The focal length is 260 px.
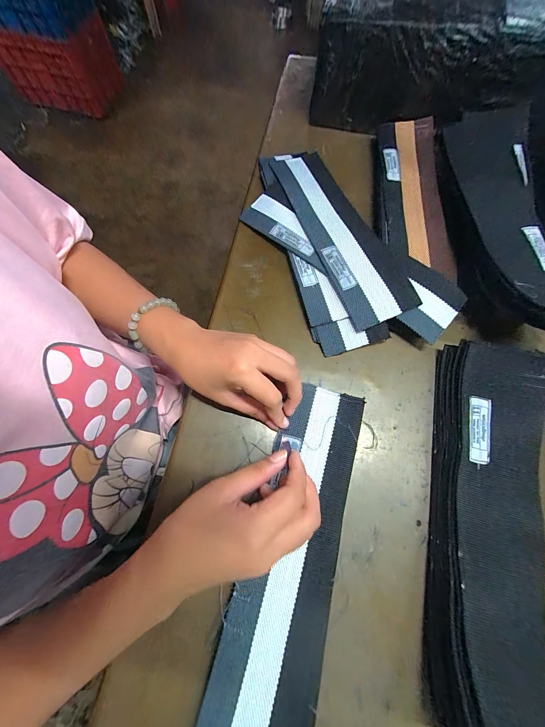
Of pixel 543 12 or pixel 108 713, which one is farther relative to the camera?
pixel 543 12

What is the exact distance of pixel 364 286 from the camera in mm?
296

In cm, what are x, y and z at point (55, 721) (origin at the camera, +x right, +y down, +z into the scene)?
(-29.2, 48.2, 35.2)

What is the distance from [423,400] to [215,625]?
0.910 feet

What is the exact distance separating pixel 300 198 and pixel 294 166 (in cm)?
6.4

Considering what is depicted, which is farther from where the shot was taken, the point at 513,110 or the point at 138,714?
the point at 513,110

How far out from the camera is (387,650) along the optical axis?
212mm

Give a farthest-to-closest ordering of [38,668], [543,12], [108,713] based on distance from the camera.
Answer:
[543,12]
[108,713]
[38,668]

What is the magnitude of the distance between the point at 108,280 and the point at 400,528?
37.8 cm

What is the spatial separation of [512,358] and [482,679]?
25.0 centimetres

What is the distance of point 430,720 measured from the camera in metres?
0.199

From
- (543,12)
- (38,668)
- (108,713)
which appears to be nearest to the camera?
(38,668)

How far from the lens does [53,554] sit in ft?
0.644

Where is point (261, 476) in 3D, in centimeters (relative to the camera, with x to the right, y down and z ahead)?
(-0.9, 9.2, 21.3)

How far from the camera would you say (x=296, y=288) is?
31.4cm

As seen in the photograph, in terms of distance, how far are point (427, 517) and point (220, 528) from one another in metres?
0.194

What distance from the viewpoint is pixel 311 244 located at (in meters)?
0.321

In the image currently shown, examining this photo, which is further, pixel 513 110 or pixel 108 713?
pixel 513 110

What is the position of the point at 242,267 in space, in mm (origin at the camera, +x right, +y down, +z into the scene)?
(-37, -119, 325)

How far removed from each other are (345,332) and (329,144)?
34.0 centimetres

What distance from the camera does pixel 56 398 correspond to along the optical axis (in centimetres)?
18.1

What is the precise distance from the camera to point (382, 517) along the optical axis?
0.798 feet

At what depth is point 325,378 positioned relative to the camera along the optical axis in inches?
11.20
